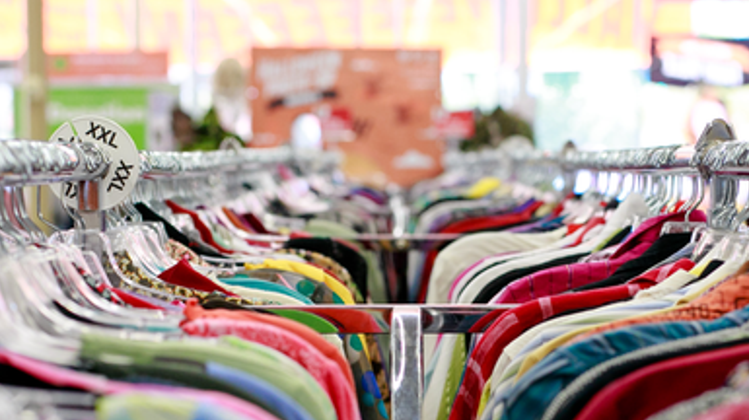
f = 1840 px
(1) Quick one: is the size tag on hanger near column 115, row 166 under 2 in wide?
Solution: No.
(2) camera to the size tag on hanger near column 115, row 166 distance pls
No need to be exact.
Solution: Looks like 180 cm.
